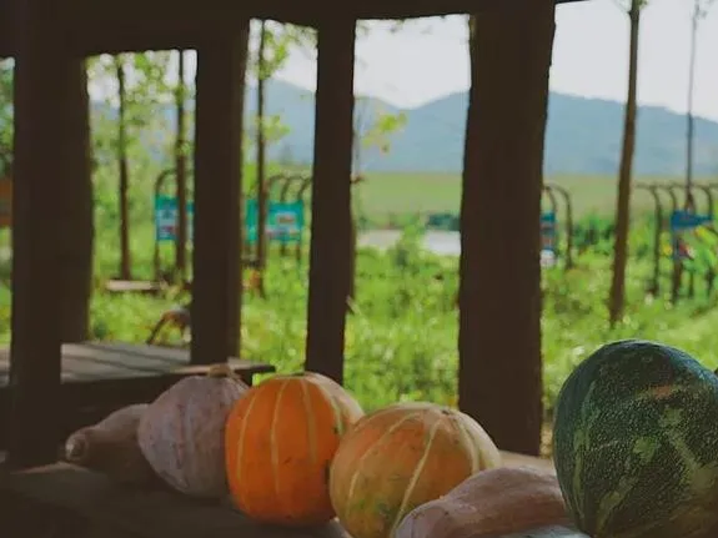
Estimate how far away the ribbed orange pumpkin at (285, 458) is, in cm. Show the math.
Opposite edges: (299, 372), (299, 526)
True size ≈ 29.5 cm
Apparent size = 526 − 372 = 154 px
Focal length ≈ 1320 px
Depth = focal length × true size / apparent size = 1320 × 29.5 / 154 = 252.9 cm
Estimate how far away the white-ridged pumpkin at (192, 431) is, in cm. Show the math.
Opposite edges: (214, 365), (214, 498)
True size ≈ 27.7 cm
Apparent size = 498 − 365 = 133 px
Depth = focal length × true size / apparent size = 1320 × 27.7 / 133 = 274.9 cm
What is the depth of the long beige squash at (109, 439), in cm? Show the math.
Opposite edges: (64, 454), (143, 454)
True size ≈ 18.1 cm
Apparent size = 143 − 64 = 79 px
Depth = focal length × true size / apparent size = 1320 × 18.1 / 79 = 302.4 cm
